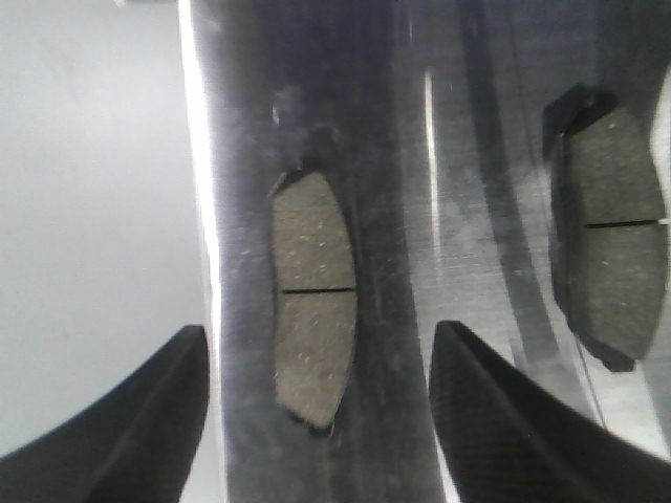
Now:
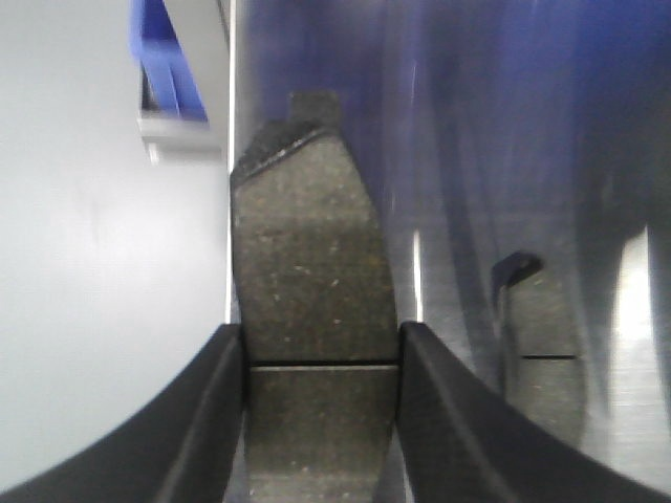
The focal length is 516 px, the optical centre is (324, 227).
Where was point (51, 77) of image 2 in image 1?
out of view
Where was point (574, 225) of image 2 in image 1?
[662, 40]
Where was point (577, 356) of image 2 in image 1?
[658, 220]
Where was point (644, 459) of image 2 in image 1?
out of view
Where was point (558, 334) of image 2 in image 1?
[635, 194]
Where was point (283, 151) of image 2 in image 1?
moved
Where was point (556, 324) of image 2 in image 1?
[633, 180]
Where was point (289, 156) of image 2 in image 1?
moved
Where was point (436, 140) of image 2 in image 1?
out of view
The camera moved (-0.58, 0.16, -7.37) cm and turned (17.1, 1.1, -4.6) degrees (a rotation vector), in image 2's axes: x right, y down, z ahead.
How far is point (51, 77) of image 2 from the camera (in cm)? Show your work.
Match in image 1: out of view, so can't triangulate
Depth ≈ 125.9 cm
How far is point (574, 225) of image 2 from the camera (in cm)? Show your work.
Match in image 1: (662, 40)
Lens distortion: small
Without the rotation = (662, 40) rotated by (-17.1, -1.1, 4.6) degrees = (638, 228)
Disparity in x = 638 - 574 = 64 px
Pixels from centre = 638 - 324 = 314 px
Depth = (focal length * move right - pixels from centre * move ahead) / disparity = (516 * (-0.58) - 314 * (-7.37)) / 64 = (-299.28 - (-2314.18)) / 64 = 2014.9 / 64 = 31.5 cm
